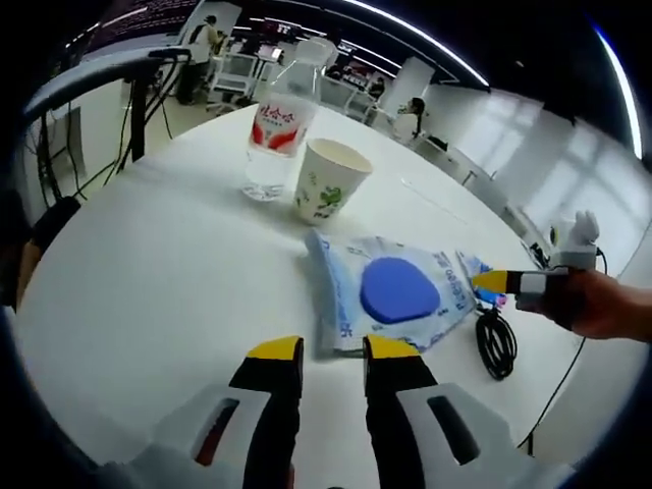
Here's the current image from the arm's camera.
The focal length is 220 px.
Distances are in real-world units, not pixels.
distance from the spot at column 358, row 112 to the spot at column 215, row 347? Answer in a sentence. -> The vector from the spot at column 358, row 112 to the spot at column 215, row 347 has a length of 323.7 centimetres.
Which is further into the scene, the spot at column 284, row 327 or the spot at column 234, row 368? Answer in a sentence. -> Of the spot at column 284, row 327 and the spot at column 234, row 368, the camera is farther from the spot at column 284, row 327.
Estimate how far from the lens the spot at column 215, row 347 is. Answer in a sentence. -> The depth of the spot at column 215, row 347 is 11.4 centimetres.
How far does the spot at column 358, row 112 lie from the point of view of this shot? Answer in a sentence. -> Looking through the camera, the spot at column 358, row 112 is about 266.3 centimetres away.
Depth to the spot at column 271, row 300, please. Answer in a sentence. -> The picture puts the spot at column 271, row 300 at a depth of 15.9 centimetres.
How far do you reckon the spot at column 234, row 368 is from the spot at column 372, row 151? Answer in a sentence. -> The spot at column 234, row 368 and the spot at column 372, row 151 are 62.7 centimetres apart.
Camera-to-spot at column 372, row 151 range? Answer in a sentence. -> In camera coordinates, the spot at column 372, row 151 has a depth of 59.5 centimetres.
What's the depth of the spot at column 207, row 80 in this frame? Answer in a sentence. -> The distance from the camera to the spot at column 207, row 80 is 200.6 centimetres.
